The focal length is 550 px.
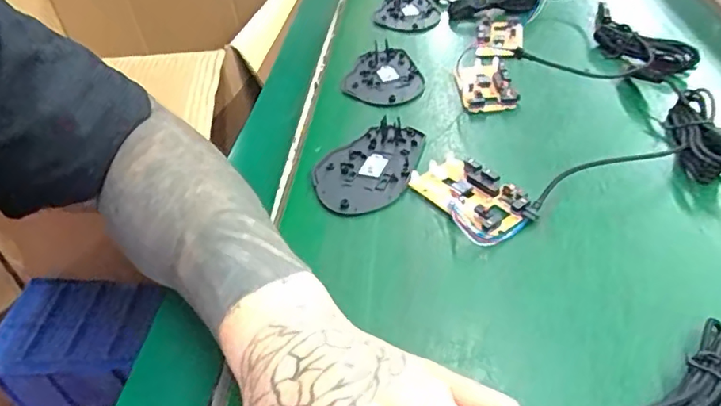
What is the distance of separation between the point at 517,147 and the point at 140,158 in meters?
0.272

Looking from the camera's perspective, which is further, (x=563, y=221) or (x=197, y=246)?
(x=563, y=221)

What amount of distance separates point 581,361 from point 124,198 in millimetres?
268

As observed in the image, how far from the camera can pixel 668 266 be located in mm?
321

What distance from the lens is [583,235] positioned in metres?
0.347

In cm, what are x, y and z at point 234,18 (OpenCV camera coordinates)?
(-23.9, -34.8, 103.7)

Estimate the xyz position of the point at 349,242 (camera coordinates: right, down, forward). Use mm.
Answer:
(-8, 26, 363)

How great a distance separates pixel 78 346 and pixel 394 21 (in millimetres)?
686

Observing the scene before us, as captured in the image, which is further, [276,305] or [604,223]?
[604,223]

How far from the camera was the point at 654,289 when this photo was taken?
30.8 cm

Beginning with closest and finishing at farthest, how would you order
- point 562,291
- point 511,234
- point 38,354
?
point 562,291
point 511,234
point 38,354

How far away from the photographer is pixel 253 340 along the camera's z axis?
9.36 inches

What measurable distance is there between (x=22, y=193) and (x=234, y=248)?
161 millimetres

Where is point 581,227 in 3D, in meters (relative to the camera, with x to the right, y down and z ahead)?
(0.141, 0.015, 0.352)

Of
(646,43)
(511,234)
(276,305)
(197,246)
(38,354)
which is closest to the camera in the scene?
(276,305)

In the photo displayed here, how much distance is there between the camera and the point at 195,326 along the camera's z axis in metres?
0.317

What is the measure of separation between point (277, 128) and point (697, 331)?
3.444 ft

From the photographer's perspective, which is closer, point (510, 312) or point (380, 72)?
point (510, 312)

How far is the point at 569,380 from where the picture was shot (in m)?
0.278

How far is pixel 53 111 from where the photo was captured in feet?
1.008

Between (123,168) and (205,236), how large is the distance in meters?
0.083

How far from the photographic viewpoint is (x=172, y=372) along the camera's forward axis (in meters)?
0.297

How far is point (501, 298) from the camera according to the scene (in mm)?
317
